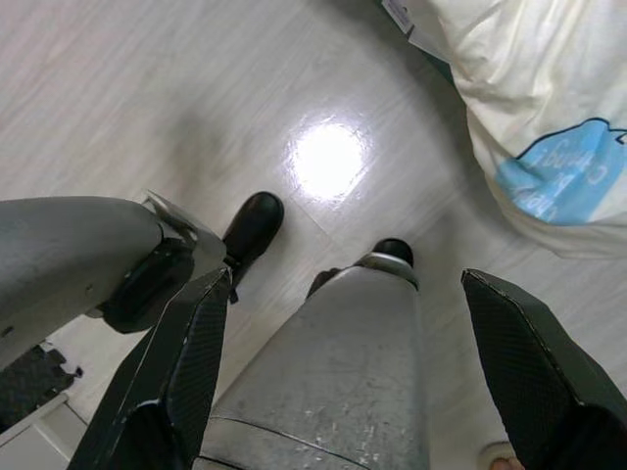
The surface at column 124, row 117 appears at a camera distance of 27.1 in.
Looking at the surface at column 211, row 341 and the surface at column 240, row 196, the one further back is the surface at column 240, row 196.
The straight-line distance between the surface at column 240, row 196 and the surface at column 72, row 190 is 12.2 in.
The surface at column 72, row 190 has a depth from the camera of 28.6 in.
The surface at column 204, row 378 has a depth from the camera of 3.3 in.
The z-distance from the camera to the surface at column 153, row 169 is 27.3 in.
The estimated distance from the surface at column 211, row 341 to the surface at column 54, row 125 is 30.5 in.
